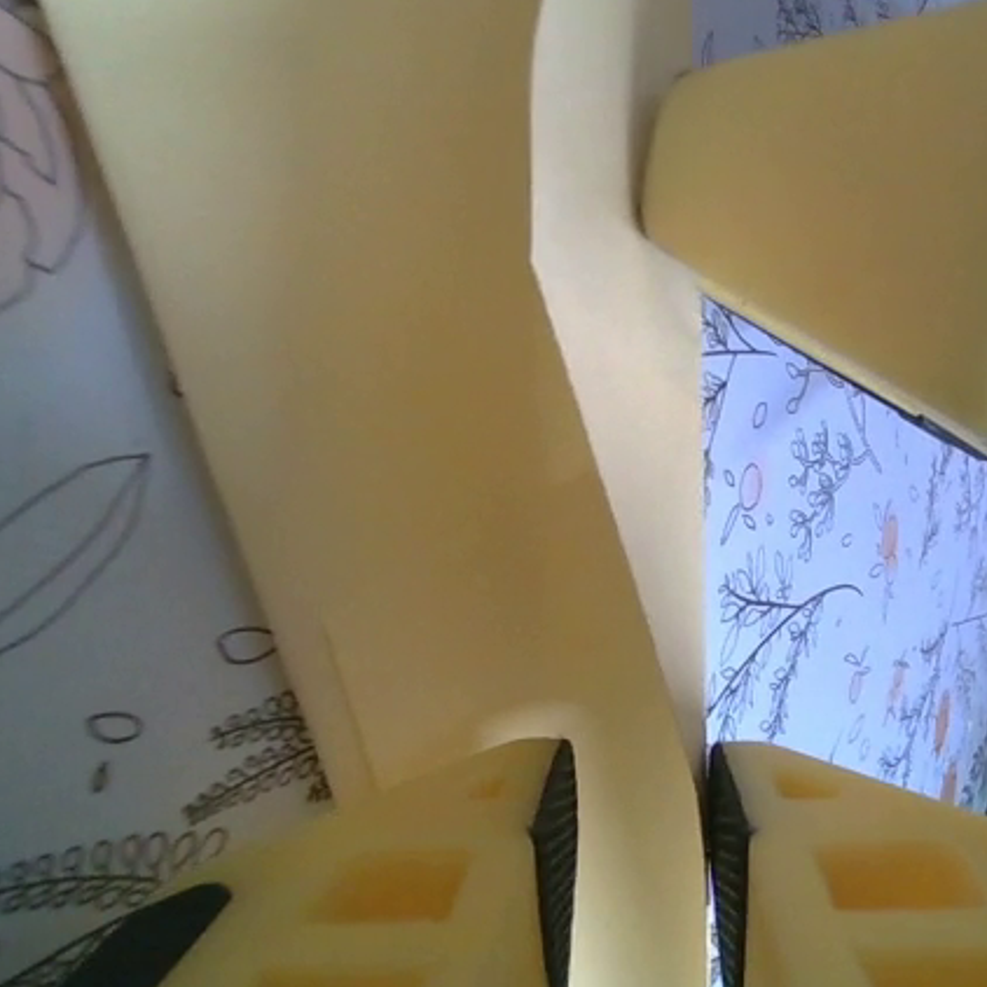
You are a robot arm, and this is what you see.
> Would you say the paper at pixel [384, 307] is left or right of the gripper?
left
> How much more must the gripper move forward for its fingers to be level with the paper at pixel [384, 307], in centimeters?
1.0 centimeters
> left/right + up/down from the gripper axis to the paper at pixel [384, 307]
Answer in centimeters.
left by 2.4 centimeters, then up by 4.7 centimeters
